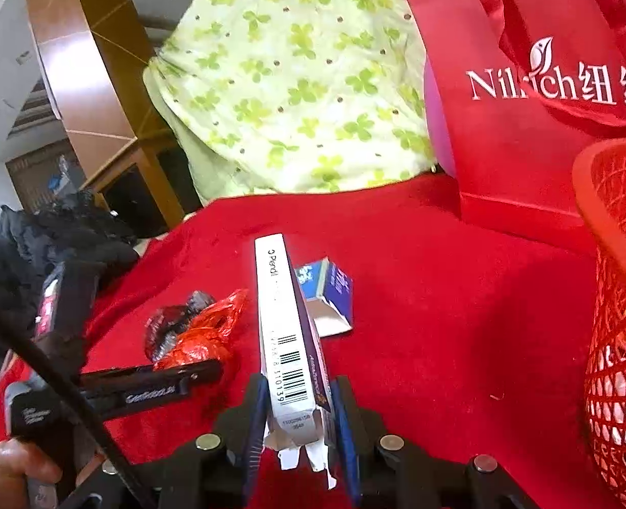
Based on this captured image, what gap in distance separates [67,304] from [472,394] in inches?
10.01

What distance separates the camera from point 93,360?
1.436 ft

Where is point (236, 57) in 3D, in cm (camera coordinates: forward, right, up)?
(93.3, -25.4, 70.9)

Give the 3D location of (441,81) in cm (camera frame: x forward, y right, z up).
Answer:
(30.6, 15.0, 20.6)

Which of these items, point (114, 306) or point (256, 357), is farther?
point (114, 306)

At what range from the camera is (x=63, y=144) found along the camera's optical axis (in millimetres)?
3260

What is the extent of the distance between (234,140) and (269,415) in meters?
0.99

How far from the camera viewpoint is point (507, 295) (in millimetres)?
236

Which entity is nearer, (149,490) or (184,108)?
(149,490)

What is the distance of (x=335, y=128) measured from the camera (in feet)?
3.00

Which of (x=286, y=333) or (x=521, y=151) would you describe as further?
(x=521, y=151)

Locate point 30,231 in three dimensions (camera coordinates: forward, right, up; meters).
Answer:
(0.588, -0.751, 0.099)

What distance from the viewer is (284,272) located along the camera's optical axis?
5.90 inches

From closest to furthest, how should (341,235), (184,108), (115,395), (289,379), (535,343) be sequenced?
(289,379) → (115,395) → (535,343) → (341,235) → (184,108)

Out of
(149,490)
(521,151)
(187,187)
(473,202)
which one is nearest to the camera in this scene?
(149,490)

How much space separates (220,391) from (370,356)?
0.14m

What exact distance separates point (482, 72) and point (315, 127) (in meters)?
0.74

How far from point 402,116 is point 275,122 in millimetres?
402

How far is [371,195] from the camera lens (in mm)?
638

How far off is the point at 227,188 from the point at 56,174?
12.952 feet

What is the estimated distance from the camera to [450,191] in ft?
1.64

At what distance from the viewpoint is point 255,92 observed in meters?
0.96

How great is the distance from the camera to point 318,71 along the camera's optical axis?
89.7 centimetres
